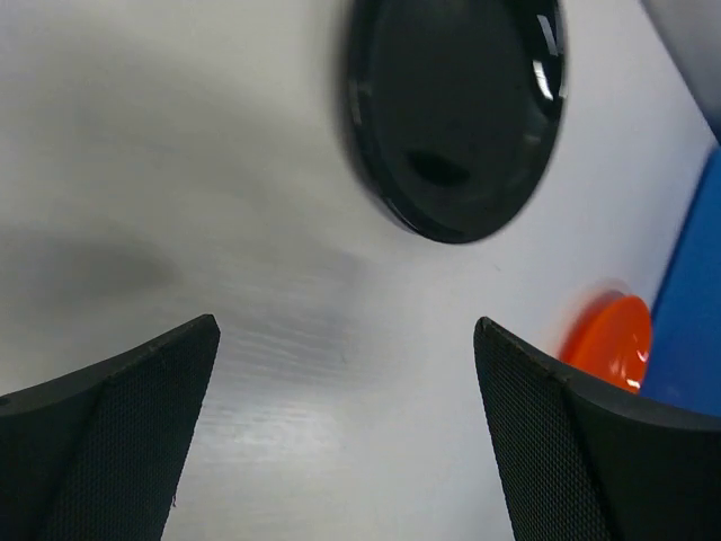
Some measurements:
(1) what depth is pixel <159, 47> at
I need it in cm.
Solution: 14.0 centimeters
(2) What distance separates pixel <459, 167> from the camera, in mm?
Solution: 225 millimeters
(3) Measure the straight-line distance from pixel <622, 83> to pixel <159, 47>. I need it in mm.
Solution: 319 millimeters
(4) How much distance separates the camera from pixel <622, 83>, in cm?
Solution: 31.9 centimeters
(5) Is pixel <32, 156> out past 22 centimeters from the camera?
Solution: no
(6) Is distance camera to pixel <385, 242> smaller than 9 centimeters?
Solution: no
